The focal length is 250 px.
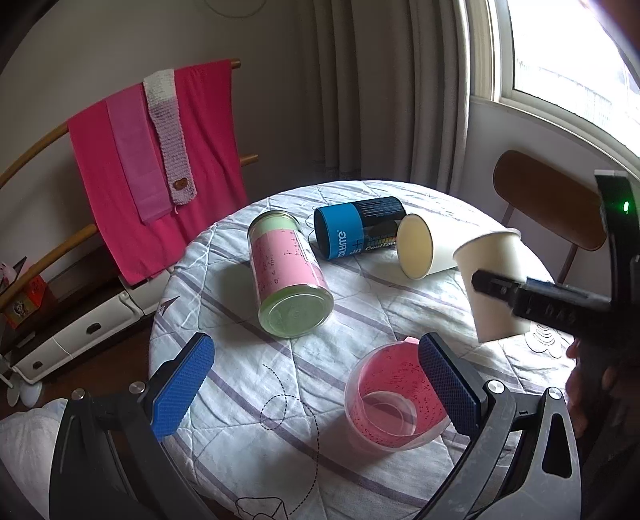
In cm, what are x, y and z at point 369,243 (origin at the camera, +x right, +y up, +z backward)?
(6.4, 2.4, -28.4)

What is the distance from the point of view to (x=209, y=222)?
990 millimetres

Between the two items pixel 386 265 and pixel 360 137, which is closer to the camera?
pixel 386 265

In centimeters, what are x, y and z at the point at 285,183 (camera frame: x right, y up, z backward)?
(-17.1, 48.2, -141.5)

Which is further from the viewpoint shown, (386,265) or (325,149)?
(325,149)

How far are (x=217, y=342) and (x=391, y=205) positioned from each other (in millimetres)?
249

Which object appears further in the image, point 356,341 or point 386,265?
point 386,265

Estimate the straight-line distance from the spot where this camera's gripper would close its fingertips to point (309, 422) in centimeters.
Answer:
9.0

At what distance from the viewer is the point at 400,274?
27.5 centimetres

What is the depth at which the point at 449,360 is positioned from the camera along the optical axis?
8.0 centimetres

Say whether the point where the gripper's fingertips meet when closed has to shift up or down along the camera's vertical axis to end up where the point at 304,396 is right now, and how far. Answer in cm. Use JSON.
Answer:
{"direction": "down", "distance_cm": 7.1}

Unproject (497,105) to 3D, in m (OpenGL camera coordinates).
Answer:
(0.608, 0.526, -0.513)

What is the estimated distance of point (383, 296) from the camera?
0.25 metres

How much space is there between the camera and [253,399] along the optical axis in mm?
174

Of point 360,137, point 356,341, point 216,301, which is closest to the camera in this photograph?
point 356,341

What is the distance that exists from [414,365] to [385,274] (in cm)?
14.4

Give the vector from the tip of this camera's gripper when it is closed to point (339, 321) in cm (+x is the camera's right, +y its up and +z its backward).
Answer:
(2.4, -2.1, -10.1)

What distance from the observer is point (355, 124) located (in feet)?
3.29

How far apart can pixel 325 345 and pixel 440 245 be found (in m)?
0.15

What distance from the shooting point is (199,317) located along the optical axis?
0.798 ft

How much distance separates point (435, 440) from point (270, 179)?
4.614ft

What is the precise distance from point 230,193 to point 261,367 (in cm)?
94.8

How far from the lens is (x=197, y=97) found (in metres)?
0.72

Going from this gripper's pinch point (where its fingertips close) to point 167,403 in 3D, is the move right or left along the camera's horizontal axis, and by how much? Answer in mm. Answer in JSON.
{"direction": "left", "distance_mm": 50}

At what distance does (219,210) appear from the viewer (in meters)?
0.99

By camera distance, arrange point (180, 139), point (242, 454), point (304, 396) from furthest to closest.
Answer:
point (180, 139) → point (304, 396) → point (242, 454)

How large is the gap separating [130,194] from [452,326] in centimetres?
105.5
